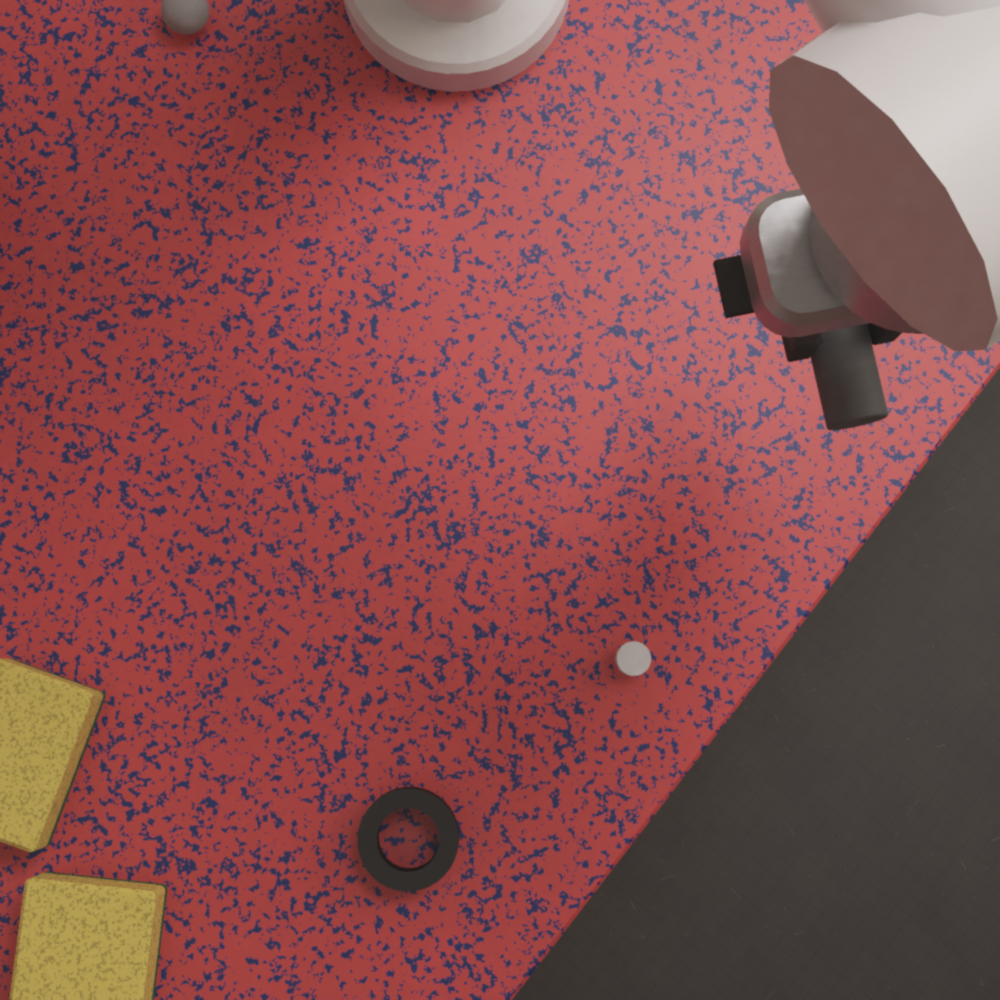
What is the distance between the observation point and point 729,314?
24.32 inches

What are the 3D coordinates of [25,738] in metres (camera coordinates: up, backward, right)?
(-0.121, -0.864, -0.240)

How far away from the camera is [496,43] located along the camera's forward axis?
902mm

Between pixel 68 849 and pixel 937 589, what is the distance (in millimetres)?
960

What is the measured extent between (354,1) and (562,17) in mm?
113

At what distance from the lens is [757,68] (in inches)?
36.92

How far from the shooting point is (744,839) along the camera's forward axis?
157.7 centimetres

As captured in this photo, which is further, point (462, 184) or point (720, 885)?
point (720, 885)

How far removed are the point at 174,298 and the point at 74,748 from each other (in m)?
0.245

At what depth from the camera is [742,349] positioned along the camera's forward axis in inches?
36.25

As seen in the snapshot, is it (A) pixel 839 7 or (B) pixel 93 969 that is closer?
(A) pixel 839 7

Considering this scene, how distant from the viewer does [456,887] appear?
0.889 m

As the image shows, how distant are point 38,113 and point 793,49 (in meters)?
0.415

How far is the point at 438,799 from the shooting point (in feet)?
2.871

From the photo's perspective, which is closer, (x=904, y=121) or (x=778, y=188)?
(x=904, y=121)

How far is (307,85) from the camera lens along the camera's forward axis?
935mm

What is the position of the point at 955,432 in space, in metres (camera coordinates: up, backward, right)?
(0.064, -1.619, 0.432)
